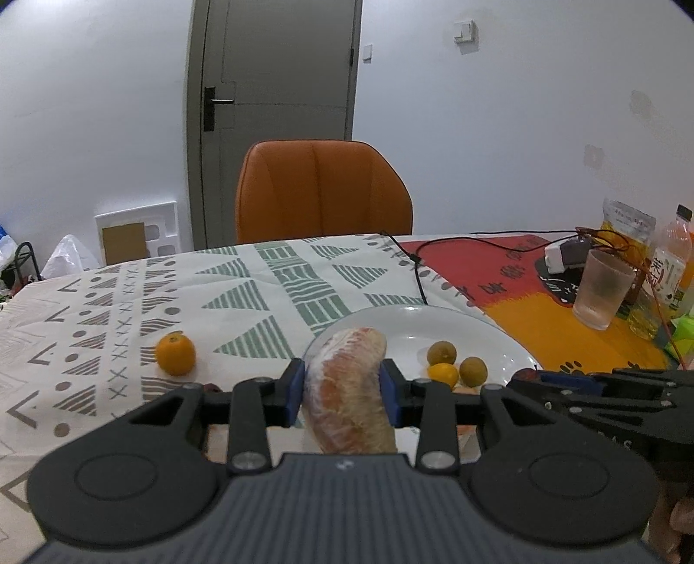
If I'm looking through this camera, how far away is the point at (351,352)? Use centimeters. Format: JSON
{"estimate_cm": 14.8}
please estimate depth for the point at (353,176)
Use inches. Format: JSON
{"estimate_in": 32.1}
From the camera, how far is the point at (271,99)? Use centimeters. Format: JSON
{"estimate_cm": 139.7}
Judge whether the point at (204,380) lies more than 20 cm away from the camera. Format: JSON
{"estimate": true}
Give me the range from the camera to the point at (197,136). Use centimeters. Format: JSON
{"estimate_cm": 133.5}
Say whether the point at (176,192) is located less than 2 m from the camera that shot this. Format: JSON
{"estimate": true}
